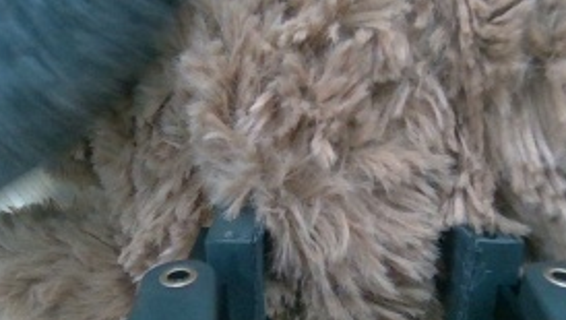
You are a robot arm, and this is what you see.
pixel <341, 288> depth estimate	8.0 centimetres
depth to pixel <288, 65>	8.0 centimetres
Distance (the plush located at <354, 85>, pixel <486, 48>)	2.4 centimetres
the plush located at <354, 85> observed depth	7.9 centimetres
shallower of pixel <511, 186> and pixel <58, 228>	pixel <511, 186>
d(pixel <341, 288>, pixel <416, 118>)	3.3 centimetres
